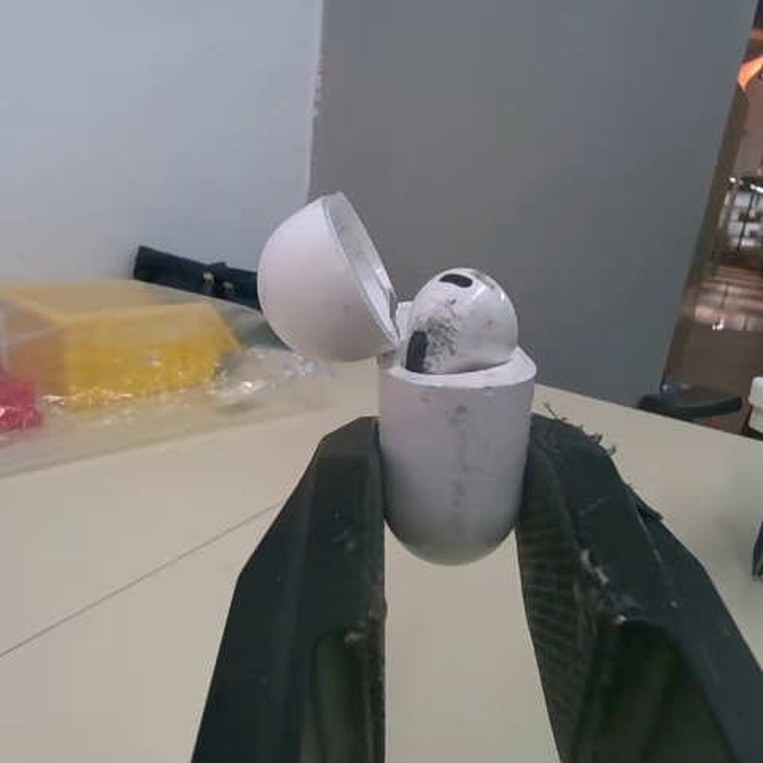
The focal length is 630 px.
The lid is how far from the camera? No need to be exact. Approximately 7 centimeters.
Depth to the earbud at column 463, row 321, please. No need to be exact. Approximately 8 centimeters.
